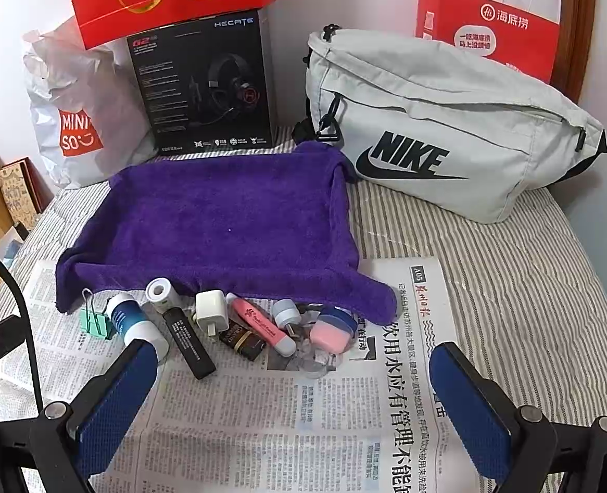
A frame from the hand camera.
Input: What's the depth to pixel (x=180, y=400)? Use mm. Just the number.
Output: 243
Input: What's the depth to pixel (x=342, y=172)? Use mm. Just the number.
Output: 398
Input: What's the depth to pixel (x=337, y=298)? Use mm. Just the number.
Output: 295
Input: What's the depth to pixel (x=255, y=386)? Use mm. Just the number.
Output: 254
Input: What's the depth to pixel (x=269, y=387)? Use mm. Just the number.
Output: 254
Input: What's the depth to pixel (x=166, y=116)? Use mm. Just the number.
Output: 467
